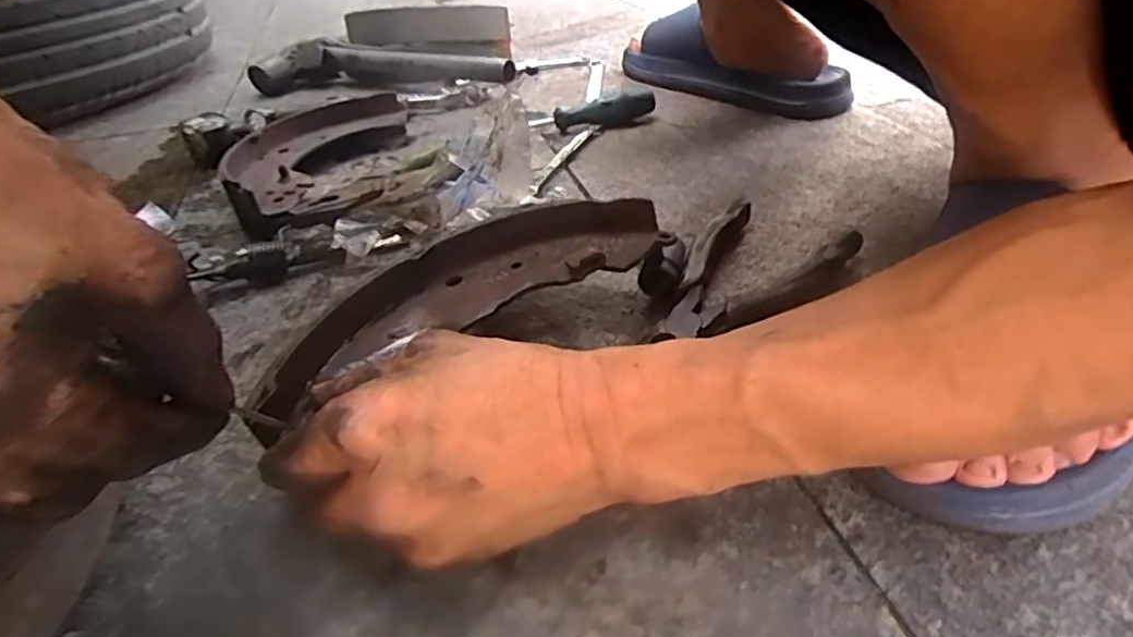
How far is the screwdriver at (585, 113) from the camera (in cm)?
62.5
